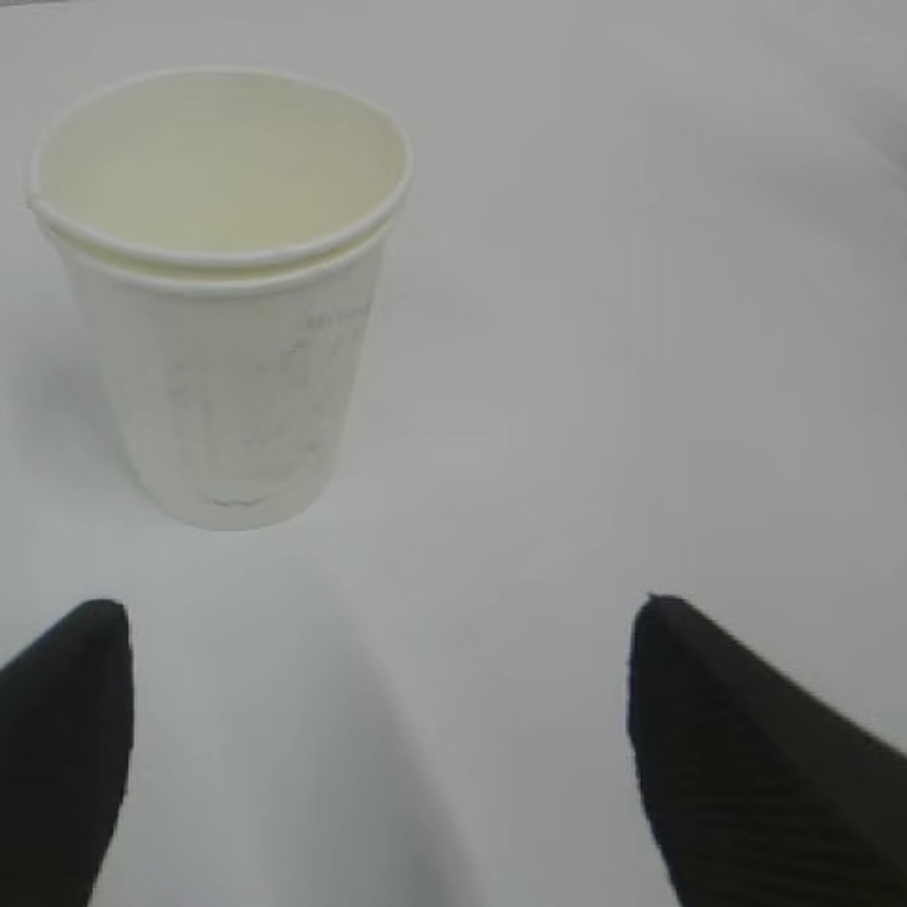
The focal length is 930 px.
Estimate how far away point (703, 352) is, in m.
0.285
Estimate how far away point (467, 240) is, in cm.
31.8
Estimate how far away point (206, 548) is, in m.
0.220
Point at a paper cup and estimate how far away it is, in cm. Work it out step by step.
Location: (216, 206)
Opposite edges: (140, 474), (246, 70)
Apparent size = √((246 − 140)² + (474 − 70)²) = 418 px
Real size ≈ 9.3 cm
Depth = focal length × real size / apparent size = 930 × 9.3 / 418 = 20.7 cm
